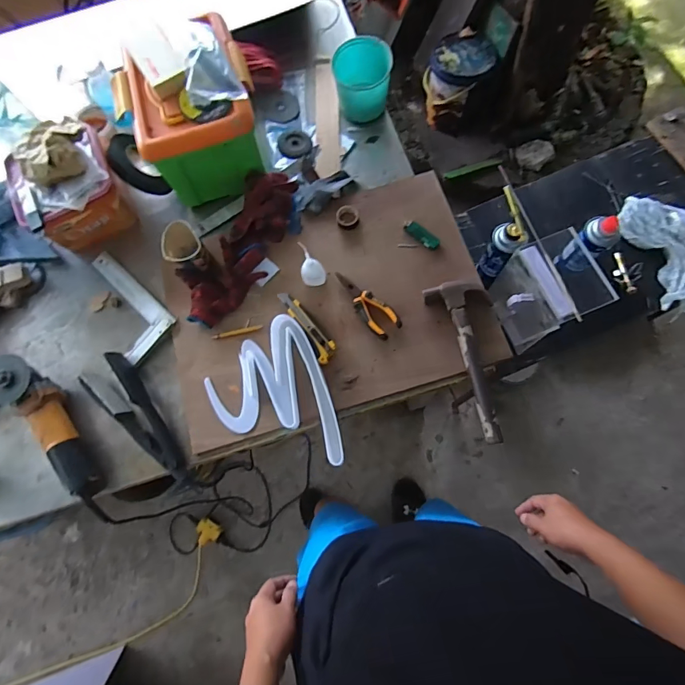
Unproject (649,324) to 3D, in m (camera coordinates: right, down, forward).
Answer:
(1.042, -0.061, 1.417)

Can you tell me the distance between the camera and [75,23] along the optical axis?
0.918m

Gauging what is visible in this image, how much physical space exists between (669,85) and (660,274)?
4.399 ft

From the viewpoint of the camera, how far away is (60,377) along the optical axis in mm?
816

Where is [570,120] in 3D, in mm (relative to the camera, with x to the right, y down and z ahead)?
(884, -858, 1615)

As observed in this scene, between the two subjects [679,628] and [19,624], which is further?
[19,624]

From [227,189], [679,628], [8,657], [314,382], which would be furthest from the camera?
[8,657]

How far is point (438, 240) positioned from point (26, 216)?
77.2cm

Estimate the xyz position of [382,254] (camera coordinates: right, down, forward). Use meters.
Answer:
(0.080, -0.175, 0.831)

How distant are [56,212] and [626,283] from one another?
1.185 metres

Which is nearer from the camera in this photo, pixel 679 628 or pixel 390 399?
pixel 679 628

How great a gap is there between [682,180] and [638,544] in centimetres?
108.5

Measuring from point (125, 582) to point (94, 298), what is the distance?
1034 mm

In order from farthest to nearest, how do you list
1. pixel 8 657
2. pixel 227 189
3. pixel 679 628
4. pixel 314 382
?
pixel 8 657 → pixel 227 189 → pixel 314 382 → pixel 679 628

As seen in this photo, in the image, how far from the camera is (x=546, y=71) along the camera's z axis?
1.464 m

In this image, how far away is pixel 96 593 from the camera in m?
1.335

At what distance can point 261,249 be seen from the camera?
837 millimetres

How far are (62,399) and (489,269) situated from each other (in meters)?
0.897

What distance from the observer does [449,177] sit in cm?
150.8

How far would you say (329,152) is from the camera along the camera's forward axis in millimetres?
901

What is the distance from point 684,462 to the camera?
140.5 centimetres

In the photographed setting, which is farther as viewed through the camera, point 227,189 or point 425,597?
point 227,189

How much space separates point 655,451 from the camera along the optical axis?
1391 mm
